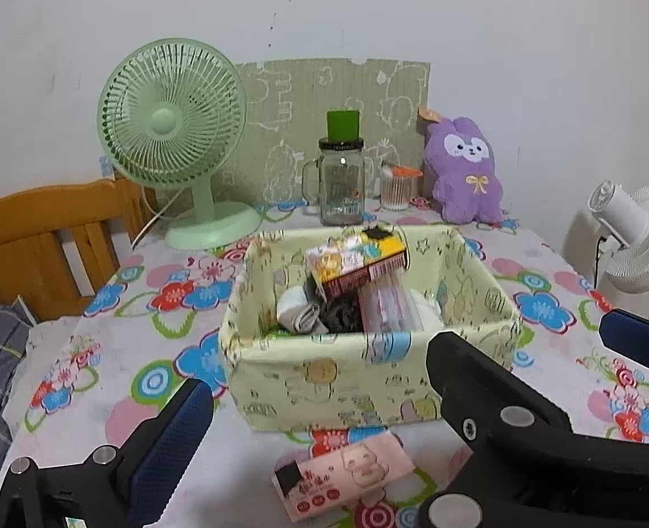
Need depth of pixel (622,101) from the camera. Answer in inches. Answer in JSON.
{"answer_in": 23.0}
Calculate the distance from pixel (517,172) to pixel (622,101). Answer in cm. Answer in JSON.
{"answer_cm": 41.8}
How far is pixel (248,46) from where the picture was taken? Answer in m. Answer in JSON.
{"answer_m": 0.542}
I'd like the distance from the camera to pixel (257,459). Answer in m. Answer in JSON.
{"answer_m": 0.224}
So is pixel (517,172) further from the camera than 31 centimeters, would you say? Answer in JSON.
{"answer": true}
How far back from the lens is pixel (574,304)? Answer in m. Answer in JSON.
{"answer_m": 0.355}
